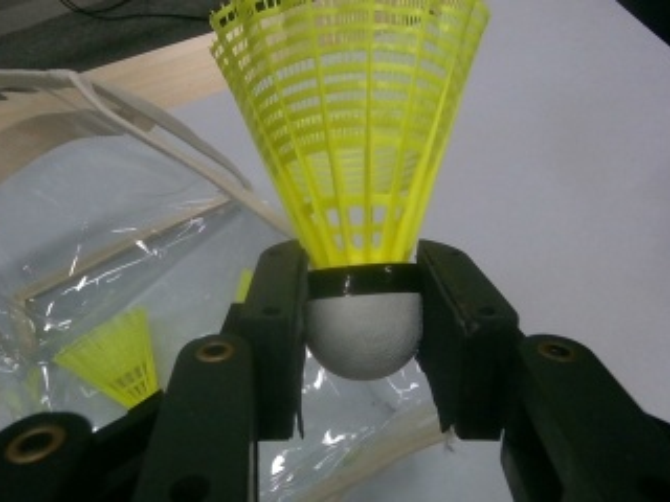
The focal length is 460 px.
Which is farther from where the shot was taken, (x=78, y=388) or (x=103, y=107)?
(x=78, y=388)

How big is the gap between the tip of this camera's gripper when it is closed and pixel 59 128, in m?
0.248

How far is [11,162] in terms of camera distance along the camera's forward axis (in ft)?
0.897

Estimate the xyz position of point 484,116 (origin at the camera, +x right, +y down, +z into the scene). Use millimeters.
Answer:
(158, -143, 486)

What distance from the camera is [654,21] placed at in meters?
0.616

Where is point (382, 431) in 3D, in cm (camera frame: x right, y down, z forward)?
(3.4, 13.0, 32.8)

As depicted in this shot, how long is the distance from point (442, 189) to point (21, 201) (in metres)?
0.370

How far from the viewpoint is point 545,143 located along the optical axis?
0.483 meters

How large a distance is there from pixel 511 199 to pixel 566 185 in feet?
0.215

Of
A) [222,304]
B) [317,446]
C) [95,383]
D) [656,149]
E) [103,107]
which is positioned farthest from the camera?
[656,149]

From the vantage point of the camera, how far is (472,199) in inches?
17.23

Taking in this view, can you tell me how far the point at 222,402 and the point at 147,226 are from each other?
34.3 centimetres

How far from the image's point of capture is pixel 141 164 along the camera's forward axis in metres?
0.395

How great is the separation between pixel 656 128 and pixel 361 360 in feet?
1.886

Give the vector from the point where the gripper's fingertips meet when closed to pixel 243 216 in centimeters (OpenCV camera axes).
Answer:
(-8.4, -3.7, 27.8)

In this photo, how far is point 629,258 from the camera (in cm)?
43.7

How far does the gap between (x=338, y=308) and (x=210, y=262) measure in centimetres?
29.7

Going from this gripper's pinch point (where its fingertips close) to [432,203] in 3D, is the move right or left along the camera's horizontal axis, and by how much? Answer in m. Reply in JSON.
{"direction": "right", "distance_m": 0.086}

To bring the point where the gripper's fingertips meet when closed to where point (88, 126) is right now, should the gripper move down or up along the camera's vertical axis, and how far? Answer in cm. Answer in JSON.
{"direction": "up", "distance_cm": 8.2}

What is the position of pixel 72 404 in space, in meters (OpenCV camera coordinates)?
(-0.184, 0.108, 0.308)

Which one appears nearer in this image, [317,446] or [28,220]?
[317,446]

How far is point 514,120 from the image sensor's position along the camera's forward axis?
0.490 metres

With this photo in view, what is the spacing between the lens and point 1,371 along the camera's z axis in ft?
0.998

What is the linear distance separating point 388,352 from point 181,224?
1.057 feet

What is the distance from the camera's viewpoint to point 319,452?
0.323 m

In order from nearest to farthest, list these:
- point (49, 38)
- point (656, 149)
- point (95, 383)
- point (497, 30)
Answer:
point (95, 383)
point (656, 149)
point (497, 30)
point (49, 38)
